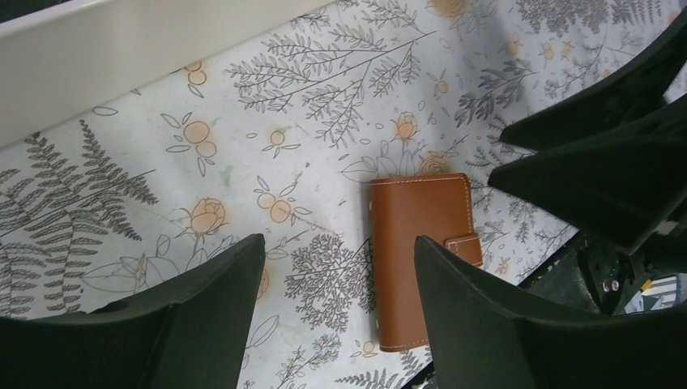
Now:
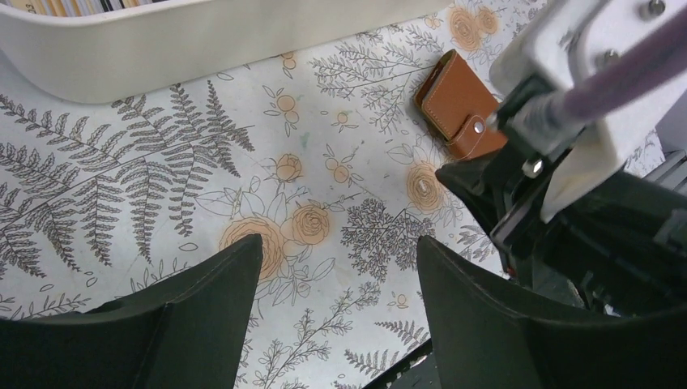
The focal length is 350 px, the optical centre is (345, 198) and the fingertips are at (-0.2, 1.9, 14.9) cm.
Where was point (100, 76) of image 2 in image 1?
out of view
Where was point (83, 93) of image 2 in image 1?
out of view
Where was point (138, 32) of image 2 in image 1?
out of view
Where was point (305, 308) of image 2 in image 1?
[244, 381]
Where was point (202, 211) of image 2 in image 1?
[93, 293]
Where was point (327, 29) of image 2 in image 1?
[249, 21]
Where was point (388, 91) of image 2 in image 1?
[340, 90]
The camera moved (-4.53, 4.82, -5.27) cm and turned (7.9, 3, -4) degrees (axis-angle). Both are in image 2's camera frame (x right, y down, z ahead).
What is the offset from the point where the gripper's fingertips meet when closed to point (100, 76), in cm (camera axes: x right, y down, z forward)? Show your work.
In image 1: out of view, so can't triangulate
Estimated depth: about 15.6 cm
Right of the camera: about -11.1 cm
Down from the camera: about -5.5 cm
From the fingertips = (right, down, depth) - fingertips = (-11.1, -5.5, 15.6) - (-0.2, 1.9, 14.9) = (-10.9, -7.4, 0.7) cm
Between the fingers? no
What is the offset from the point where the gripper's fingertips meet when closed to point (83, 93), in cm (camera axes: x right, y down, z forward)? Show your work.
In image 1: out of view, so can't triangulate
Estimated depth: about 16.5 cm
Right of the camera: about -12.5 cm
Down from the camera: about -5.0 cm
From the fingertips = (right, down, depth) - fingertips = (-12.5, -5.0, 16.5) - (-0.2, 1.9, 14.9) = (-12.3, -6.9, 1.6) cm
Between the fingers? no
